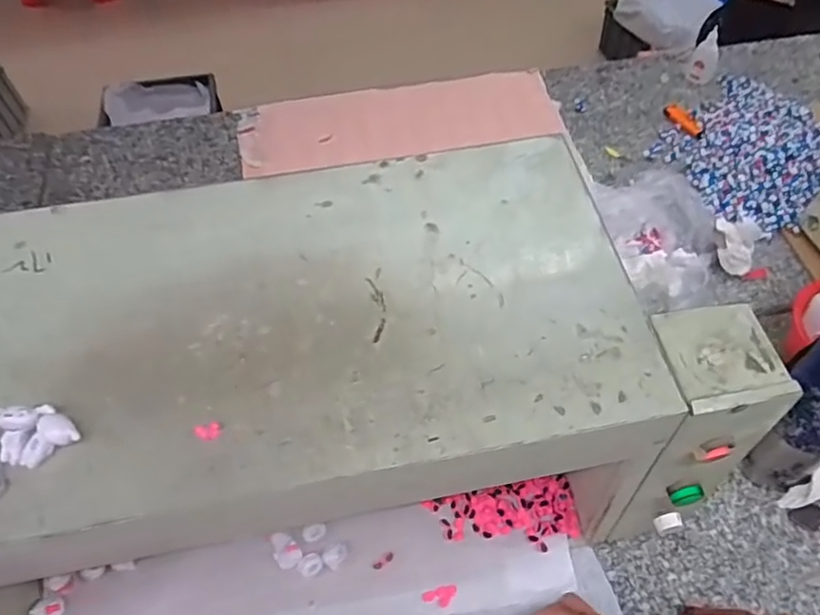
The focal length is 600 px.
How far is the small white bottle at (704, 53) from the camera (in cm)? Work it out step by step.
Edges: (714, 28), (697, 84)
Physical size ≈ 10.2 cm
Size in the image = √((714 − 697)² + (84 − 28)²) = 59 px
Distance from the camera = focal length × physical size ÷ size in the image = 600 × 10.2 ÷ 59 = 103.7 cm
